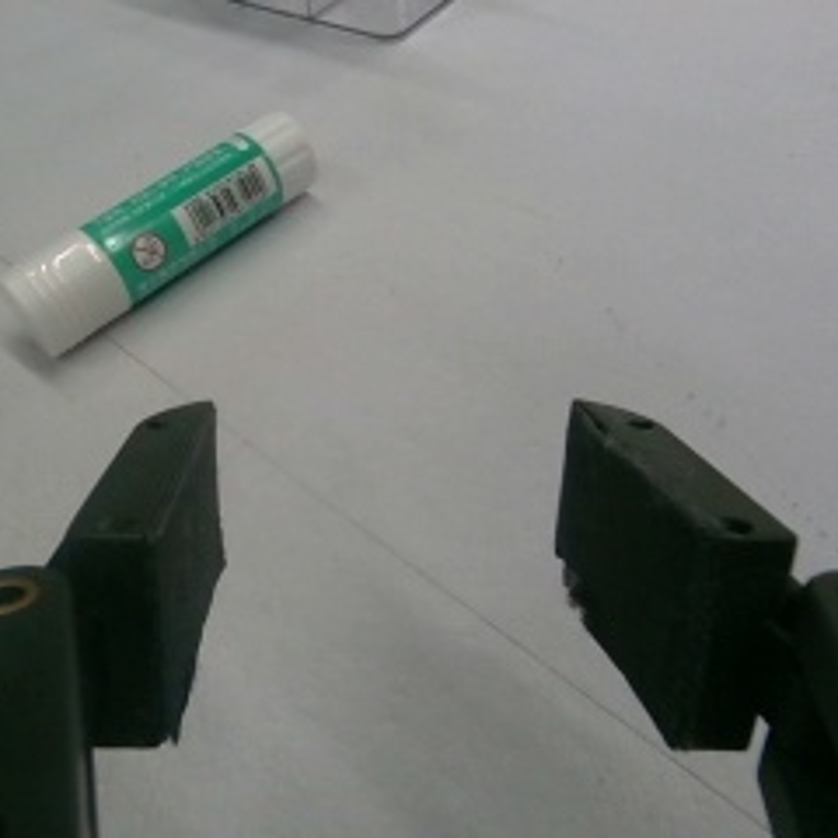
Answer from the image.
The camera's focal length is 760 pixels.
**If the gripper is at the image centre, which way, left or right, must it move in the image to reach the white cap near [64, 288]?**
left

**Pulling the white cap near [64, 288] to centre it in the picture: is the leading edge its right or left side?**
right

